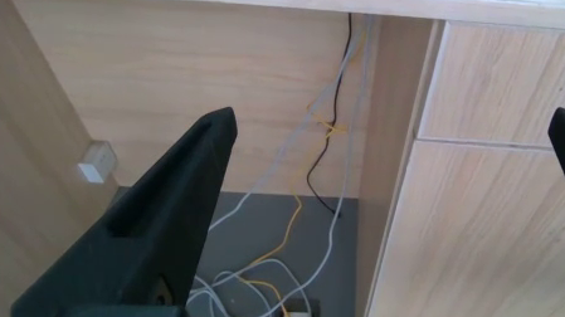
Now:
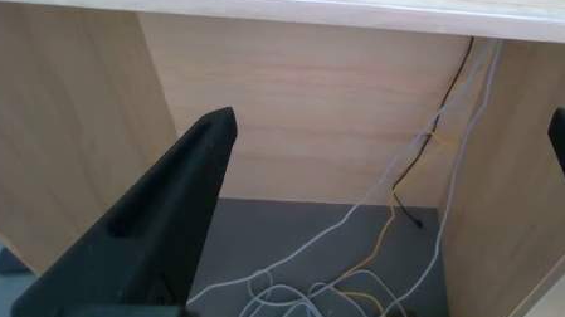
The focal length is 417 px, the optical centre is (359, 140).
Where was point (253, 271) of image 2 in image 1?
hidden
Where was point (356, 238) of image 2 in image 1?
[269, 227]
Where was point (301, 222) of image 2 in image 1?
[216, 210]
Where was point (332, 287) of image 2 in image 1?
[238, 276]
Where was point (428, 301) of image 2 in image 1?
[334, 290]
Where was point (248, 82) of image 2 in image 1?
[138, 68]
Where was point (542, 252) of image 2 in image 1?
[376, 235]
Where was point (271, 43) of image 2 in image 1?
[150, 28]
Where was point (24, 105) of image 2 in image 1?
out of view
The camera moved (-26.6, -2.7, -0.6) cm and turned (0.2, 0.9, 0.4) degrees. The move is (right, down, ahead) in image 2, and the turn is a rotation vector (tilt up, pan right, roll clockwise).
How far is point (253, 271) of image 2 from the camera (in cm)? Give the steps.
Same point in image 1: hidden, so can't triangulate
Estimated depth ≈ 112.5 cm
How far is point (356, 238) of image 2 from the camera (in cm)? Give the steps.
Same point in image 1: (269, 227)
Lens distortion: small
Without the rotation = (269, 227) rotated by (-0.2, -0.9, -0.4) degrees = (263, 229)
Parallax in x = 263 - 356 = -93 px
Pixels from centre = 263 - 359 = -96 px
Depth = (focal length * move right - pixels from centre * move ahead) / parallax = (417 * (-26.6) - (-96) * (-0.6)) / (-93) = (-11092.2 - 57.6) / (-93) = -11149.8 / (-93) = 119.9 cm
